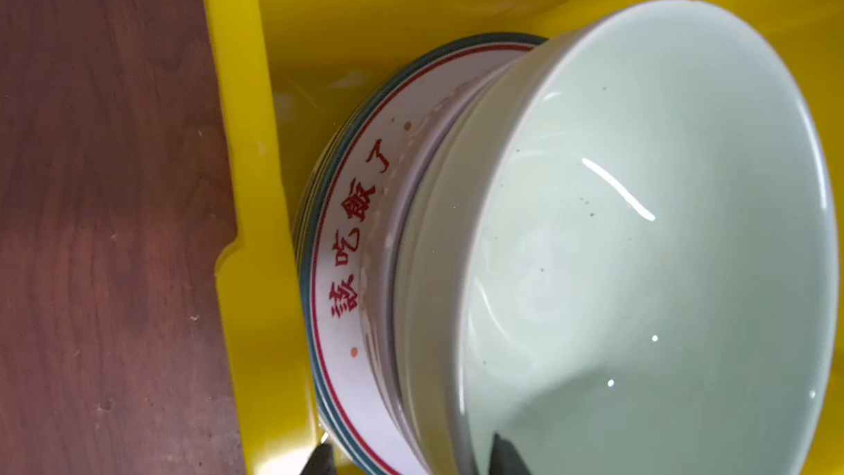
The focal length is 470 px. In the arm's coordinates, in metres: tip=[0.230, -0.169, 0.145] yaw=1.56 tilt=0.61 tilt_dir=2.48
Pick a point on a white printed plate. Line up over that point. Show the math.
White printed plate: pixel (344, 283)
Where the gripper would land: (319, 348)
Gap right in the image ~ 0.011 m
Gap up in the image ~ 0.021 m
Image right, in the arm's axes = (cos(yaw), sin(yaw)) = (cos(1.56), sin(1.56)) = (0.011, 1.000)
Image up, in the arm's axes = (-sin(yaw), cos(yaw)) = (-1.000, 0.011)
Move = gap right * image right + gap up * image up = 0.011 * (0.011, 1.000) + 0.021 * (-1.000, 0.011) = (-0.021, 0.011) m
Target = tip + move = (0.230, -0.169) + (-0.021, 0.011) = (0.209, -0.158) m
Distance to move = sqrt((-0.021)**2 + 0.011**2) = 0.024 m
Lined up already (within 0.02 m)? 0.024 >= 0.02, so no
